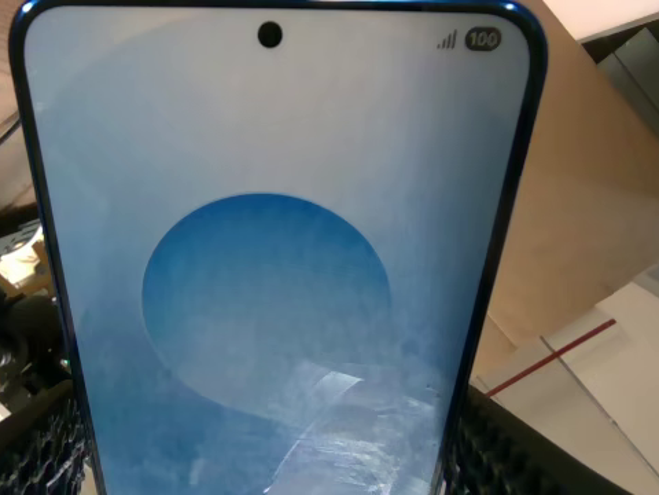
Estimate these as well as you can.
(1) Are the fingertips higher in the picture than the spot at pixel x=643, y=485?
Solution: Yes.
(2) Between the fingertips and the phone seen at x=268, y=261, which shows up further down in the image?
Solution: The fingertips.
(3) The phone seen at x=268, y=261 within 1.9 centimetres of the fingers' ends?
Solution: No.
